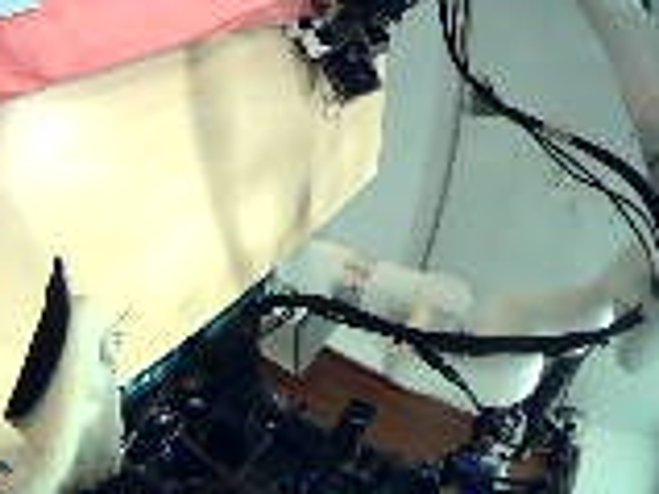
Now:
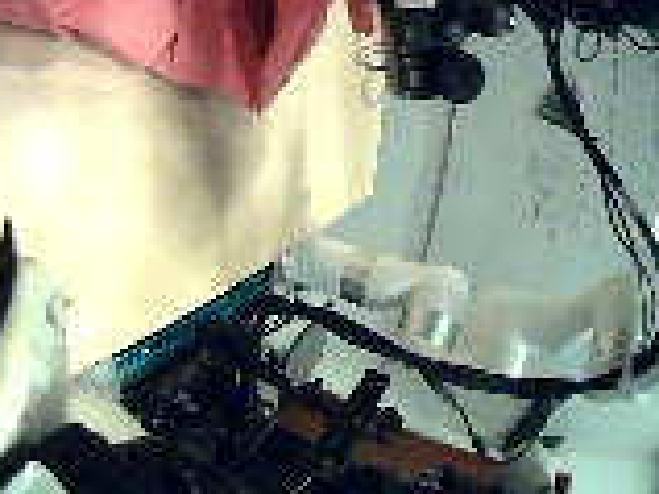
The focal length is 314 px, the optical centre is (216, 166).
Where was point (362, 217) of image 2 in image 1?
[371, 184]
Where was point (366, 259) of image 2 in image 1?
[364, 262]
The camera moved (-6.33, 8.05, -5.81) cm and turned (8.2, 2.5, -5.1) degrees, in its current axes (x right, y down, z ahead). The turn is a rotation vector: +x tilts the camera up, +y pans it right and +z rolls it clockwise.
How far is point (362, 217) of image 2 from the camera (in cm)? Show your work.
Match in image 1: (371, 184)
Lens distortion: too large to triangulate
Depth ≈ 125.7 cm
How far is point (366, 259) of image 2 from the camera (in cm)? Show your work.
Match in image 1: (364, 262)
Lens distortion: too large to triangulate
Depth ≈ 47.4 cm
